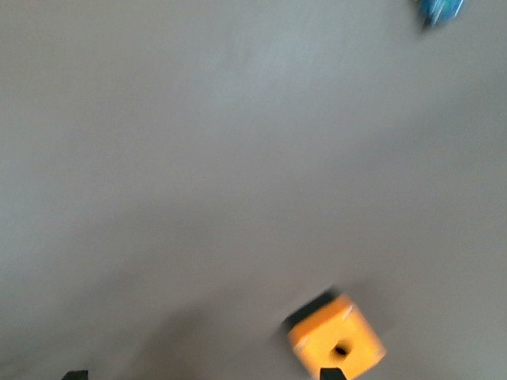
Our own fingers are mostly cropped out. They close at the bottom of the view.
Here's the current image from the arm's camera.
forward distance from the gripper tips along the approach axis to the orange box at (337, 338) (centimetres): 25.9
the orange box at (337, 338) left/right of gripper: right
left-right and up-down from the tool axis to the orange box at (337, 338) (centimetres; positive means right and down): (13.1, 8.7)
